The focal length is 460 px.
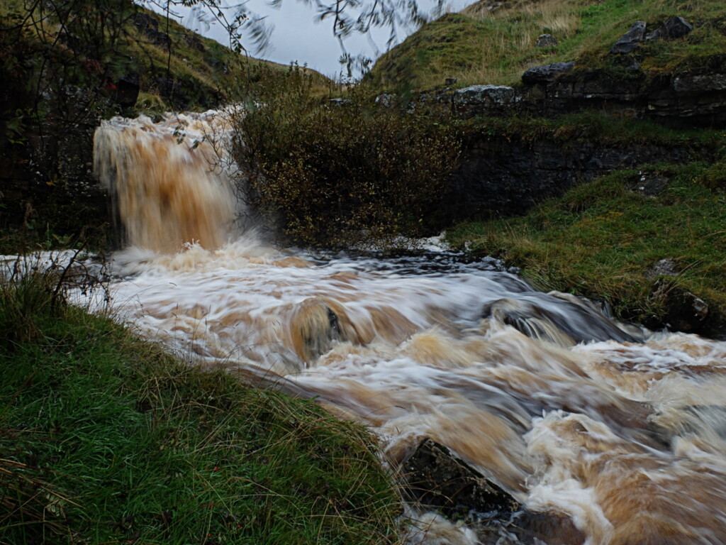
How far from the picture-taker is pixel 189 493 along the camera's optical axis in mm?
2047

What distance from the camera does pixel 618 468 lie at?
3039 millimetres

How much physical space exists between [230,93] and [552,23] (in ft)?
56.5

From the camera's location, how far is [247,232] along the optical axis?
30.2 ft

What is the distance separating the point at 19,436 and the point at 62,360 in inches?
30.1

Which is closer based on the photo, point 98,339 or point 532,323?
point 98,339

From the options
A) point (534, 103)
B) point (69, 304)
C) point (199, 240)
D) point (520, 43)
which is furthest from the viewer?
point (520, 43)

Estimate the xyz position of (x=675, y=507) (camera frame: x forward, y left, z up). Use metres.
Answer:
(2.70, -1.82, -1.37)

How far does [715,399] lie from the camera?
13.2 feet

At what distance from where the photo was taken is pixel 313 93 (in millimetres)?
10219

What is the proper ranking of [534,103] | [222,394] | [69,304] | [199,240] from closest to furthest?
1. [222,394]
2. [69,304]
3. [199,240]
4. [534,103]

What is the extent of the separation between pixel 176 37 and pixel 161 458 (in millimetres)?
2001

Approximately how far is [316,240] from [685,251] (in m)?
6.11

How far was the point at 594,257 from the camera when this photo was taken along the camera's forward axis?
7.30 metres

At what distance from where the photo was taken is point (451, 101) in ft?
36.3

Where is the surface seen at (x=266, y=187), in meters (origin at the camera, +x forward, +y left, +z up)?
(8.70, 1.82, 1.59)

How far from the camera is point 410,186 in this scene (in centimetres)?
948

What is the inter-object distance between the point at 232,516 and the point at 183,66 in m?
13.2

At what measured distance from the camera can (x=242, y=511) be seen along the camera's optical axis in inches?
81.5

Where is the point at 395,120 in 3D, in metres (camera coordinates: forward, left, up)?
(9.25, -0.66, 3.03)

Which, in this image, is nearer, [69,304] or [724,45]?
[69,304]

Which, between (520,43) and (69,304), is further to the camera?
(520,43)

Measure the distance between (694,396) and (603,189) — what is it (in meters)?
6.29
